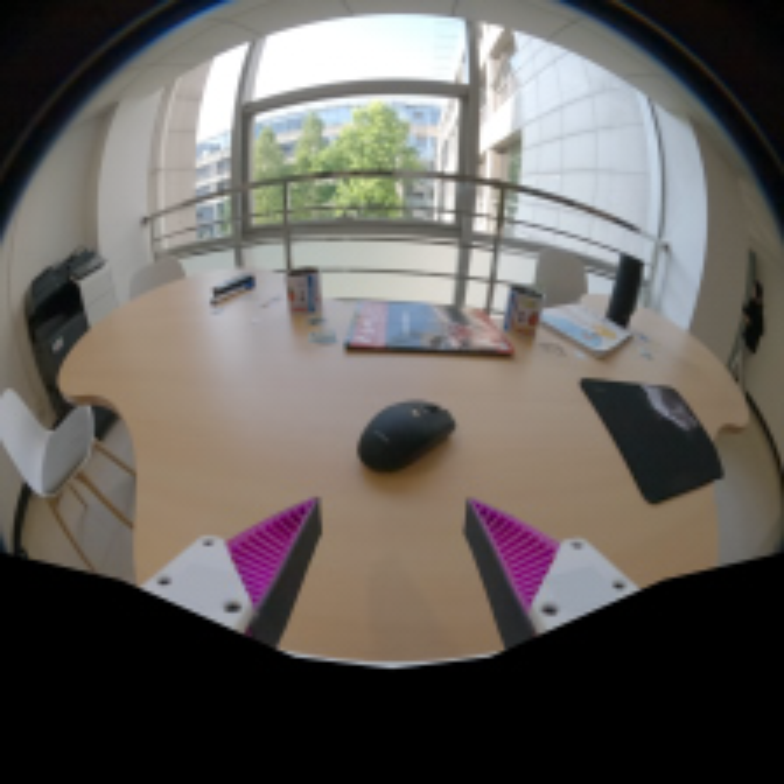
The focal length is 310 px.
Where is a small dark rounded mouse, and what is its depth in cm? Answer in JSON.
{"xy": [397, 435], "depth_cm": 29.0}
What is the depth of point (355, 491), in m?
0.269
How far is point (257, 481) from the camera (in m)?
0.270
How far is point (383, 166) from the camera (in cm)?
143.6
